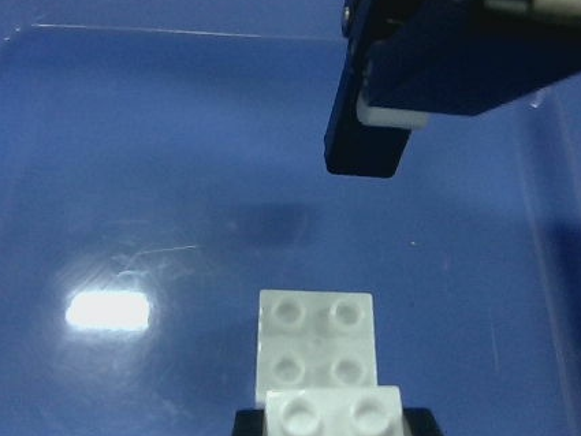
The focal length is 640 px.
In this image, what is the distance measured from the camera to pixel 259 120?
0.24 metres

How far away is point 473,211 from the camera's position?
8.62 inches

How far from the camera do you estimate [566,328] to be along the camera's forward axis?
0.20 m

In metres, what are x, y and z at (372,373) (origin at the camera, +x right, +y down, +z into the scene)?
(0.022, 0.041, 0.168)

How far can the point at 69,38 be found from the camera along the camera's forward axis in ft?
0.83

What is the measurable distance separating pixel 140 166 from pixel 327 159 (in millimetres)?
74

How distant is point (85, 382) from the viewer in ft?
0.60

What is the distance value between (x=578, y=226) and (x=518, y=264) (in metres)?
0.03

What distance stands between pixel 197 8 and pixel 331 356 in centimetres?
15.4

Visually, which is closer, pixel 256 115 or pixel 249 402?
pixel 249 402

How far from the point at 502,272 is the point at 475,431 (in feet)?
0.17

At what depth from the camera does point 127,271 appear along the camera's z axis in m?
0.20

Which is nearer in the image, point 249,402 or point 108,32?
point 249,402

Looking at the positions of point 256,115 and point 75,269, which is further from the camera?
point 256,115

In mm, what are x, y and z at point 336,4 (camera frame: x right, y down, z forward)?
(18, -84, 250)

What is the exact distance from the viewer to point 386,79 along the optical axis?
12.7 cm

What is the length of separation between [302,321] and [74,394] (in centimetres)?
6.9

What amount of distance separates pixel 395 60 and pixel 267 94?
0.413 ft

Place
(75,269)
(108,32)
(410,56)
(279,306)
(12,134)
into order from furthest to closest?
1. (108,32)
2. (12,134)
3. (75,269)
4. (279,306)
5. (410,56)

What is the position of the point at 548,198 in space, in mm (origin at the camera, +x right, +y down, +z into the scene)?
(90, -7, 223)

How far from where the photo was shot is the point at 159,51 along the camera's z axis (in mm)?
253

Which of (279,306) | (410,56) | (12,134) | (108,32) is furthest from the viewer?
(108,32)

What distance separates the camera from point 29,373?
0.18m
